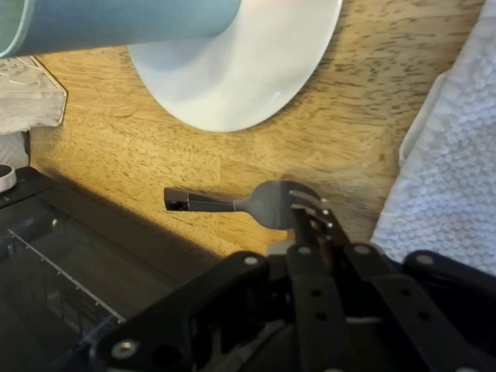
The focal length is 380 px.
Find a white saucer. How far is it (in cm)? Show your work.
Location: (222, 79)
Opposite edges: (233, 21), (271, 115)
Size in the image = sqrt((271 - 233)**2 + (115 - 21)**2) = 101 px
Real size ~ 6.5 cm
Distance from the camera = focal length * real size / size in the image = 380 * 6.5 / 101 = 24.5 cm
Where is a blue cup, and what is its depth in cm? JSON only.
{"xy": [47, 22], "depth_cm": 14.1}
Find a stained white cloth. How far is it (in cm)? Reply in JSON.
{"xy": [477, 207], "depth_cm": 18.0}
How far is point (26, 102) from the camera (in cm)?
35.0
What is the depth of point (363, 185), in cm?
21.6
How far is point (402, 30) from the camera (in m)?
0.18
